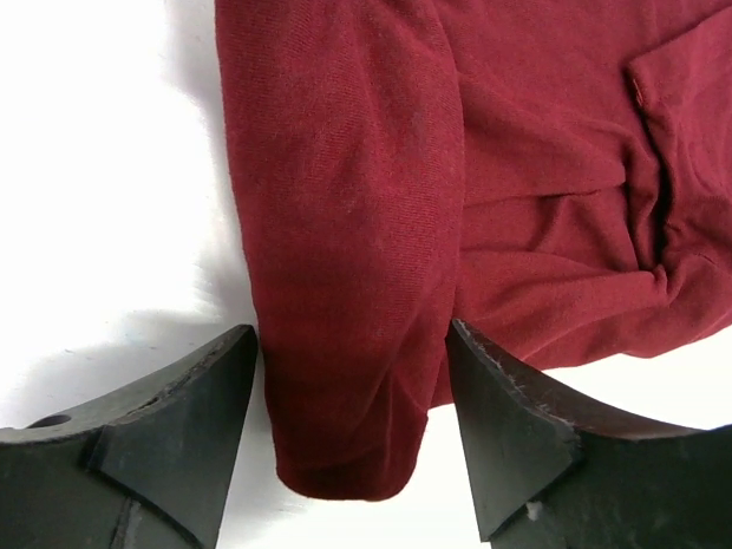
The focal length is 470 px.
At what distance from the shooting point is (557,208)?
7.52 inches

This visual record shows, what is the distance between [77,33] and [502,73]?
0.14 meters

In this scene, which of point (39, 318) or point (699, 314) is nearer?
point (39, 318)

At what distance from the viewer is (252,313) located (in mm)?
154

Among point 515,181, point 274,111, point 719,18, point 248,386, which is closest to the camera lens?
point 274,111

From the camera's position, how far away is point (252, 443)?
15.7 cm

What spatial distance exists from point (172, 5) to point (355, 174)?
0.258 ft

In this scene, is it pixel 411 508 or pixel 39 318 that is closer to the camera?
pixel 39 318

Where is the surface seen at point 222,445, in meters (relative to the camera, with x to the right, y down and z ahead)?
(-0.036, 0.043, 0.117)

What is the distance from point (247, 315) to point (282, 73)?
7.7 centimetres

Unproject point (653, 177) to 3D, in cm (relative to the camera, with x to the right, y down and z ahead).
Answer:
(12.8, -4.3, 20.5)

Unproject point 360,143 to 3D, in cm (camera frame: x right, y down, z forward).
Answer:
(-0.1, -3.4, 11.9)

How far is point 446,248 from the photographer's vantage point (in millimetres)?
136

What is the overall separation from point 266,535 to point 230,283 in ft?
0.29

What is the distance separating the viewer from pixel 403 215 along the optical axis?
0.410ft

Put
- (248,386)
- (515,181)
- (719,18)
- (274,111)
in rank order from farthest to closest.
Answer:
(719,18) → (515,181) → (248,386) → (274,111)

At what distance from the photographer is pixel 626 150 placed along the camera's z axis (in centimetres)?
20.1

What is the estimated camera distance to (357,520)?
6.90 inches

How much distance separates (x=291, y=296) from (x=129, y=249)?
0.171 ft

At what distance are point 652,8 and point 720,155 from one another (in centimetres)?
8.0

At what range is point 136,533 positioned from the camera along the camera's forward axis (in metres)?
0.07

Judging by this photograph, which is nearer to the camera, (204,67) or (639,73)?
(204,67)

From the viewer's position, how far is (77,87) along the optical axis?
129mm
